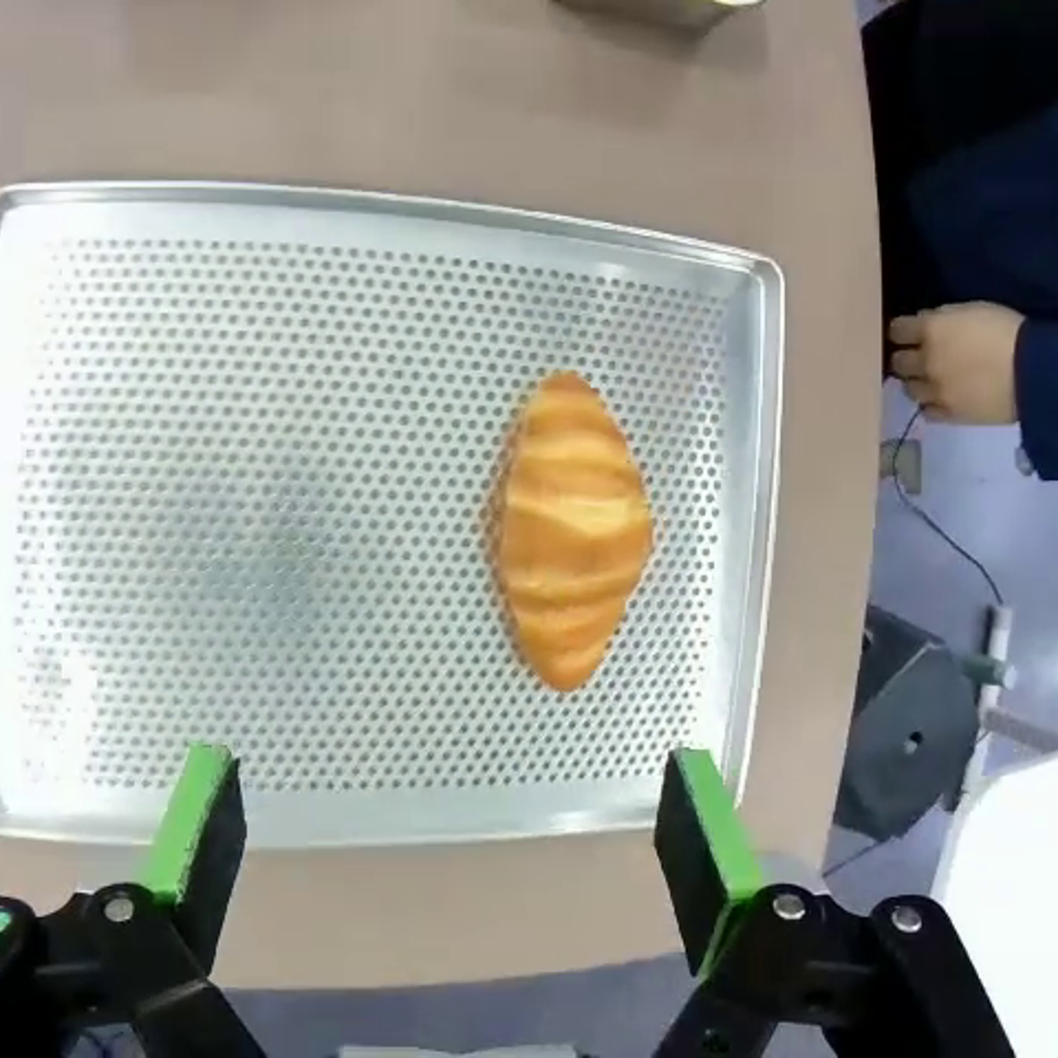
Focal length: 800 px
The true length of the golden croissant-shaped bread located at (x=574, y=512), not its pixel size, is 14.1 cm.
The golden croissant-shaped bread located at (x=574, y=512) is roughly 6.8 cm across.
